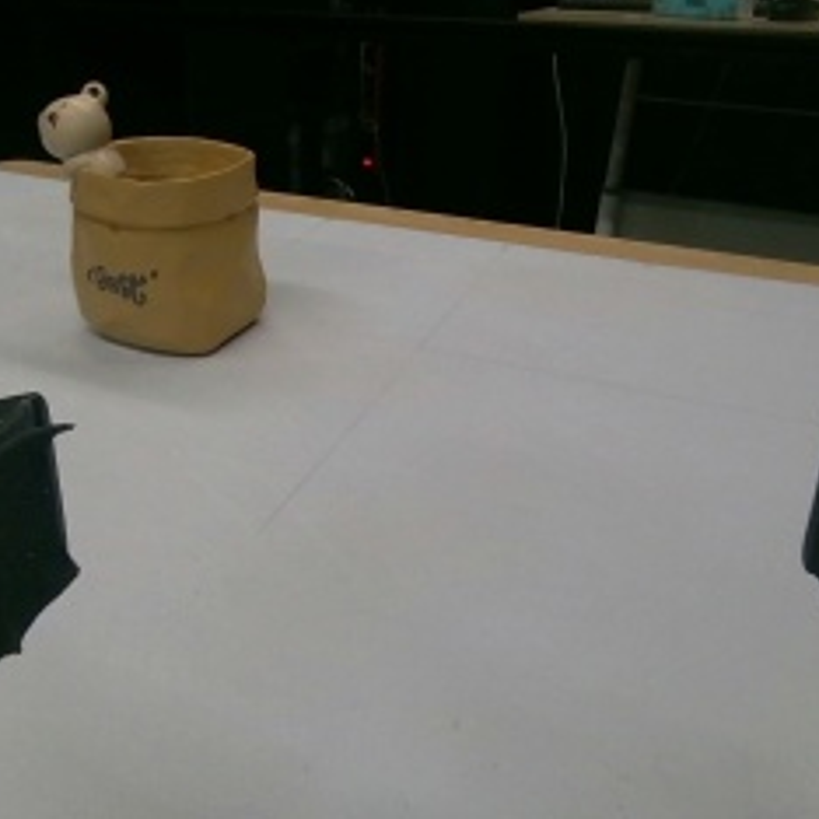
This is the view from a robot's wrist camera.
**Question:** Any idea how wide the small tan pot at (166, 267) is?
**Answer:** Around 7.6 cm across.

